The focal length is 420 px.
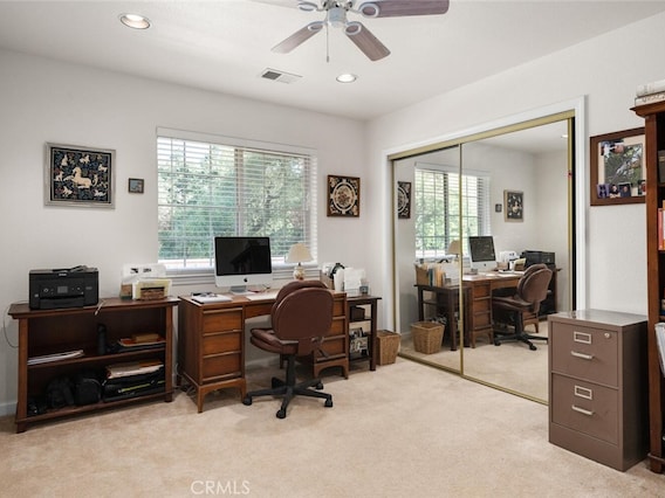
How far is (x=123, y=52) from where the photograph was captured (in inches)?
121

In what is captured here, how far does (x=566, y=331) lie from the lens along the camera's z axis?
2.50 m

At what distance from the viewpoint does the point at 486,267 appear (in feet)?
12.3

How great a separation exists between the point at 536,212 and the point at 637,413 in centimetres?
153

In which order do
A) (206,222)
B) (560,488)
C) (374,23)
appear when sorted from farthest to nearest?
(206,222), (374,23), (560,488)

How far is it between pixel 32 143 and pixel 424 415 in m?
3.53

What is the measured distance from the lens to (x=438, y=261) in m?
4.23

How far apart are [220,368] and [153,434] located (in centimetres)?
64

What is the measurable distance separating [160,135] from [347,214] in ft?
6.87

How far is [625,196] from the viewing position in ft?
8.73

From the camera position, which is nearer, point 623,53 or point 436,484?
point 436,484

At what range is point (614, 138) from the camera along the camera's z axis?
2.71 m

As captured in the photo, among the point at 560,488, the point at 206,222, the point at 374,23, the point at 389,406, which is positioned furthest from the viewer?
the point at 206,222

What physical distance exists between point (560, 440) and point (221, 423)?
2160 mm

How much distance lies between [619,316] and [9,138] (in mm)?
4347

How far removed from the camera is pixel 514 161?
3431 millimetres

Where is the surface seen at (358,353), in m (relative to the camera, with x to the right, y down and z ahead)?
(0.26, 1.02, 4.04)

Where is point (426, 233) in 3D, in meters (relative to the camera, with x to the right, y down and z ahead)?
(0.98, -0.16, 4.30)

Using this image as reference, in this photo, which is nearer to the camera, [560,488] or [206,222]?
[560,488]

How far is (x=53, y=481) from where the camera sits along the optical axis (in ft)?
7.12

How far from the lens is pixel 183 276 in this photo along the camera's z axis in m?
3.75

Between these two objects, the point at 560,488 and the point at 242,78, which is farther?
the point at 242,78

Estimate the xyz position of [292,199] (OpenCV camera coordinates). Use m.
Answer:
(-0.43, -0.53, 4.41)
